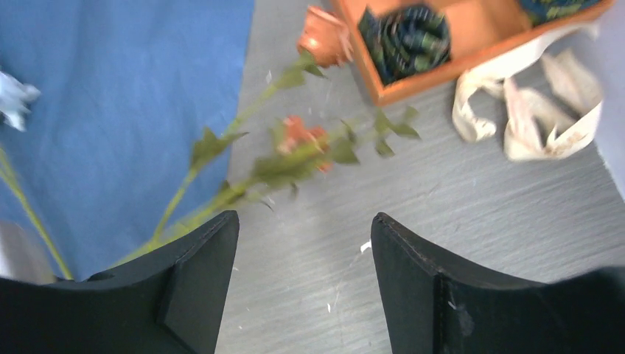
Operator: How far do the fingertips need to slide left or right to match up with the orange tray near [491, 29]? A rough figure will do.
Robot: Close to 23 centimeters to the right.
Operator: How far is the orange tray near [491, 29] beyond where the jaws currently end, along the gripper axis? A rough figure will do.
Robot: 30 centimeters.
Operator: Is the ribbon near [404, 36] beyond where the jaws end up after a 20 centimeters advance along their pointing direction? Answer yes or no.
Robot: yes
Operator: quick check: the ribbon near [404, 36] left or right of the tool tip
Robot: Right, as far as I can tell.
